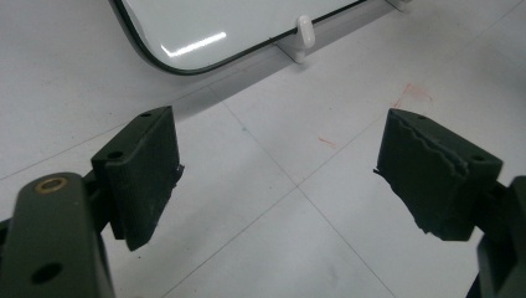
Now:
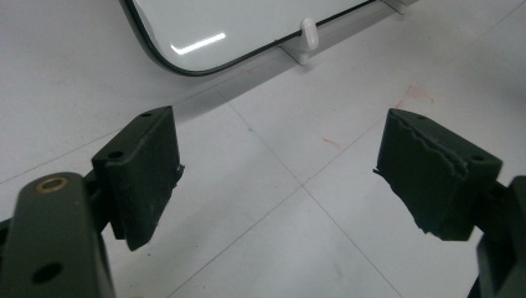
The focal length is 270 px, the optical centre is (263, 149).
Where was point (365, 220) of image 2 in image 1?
[361, 221]
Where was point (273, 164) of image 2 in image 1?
[268, 164]
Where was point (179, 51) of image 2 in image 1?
[169, 50]
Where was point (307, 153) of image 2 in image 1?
[302, 153]
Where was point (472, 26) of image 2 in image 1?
[472, 23]
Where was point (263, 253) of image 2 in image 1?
[256, 256]
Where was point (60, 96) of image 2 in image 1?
[51, 96]
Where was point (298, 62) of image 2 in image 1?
[294, 61]
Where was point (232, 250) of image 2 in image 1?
[225, 252]
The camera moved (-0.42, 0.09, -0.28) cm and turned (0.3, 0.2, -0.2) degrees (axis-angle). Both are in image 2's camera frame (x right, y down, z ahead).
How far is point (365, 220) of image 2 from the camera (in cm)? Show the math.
Match in image 1: (361, 221)
Lens distortion: small
Without the rotation = (361, 221) rotated by (-0.3, -0.2, 0.2) degrees = (360, 223)
Shift in x = 360 - 365 = -5 px, too small to triangulate
Depth ≈ 16.5 cm
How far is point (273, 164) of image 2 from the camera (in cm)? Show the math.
Match in image 1: (268, 164)
Lens distortion: small
Without the rotation = (268, 164) rotated by (-0.3, -0.2, 0.2) degrees = (267, 165)
Shift in x = 267 - 273 = -6 px, too small to triangulate
Depth ≈ 17.0 cm
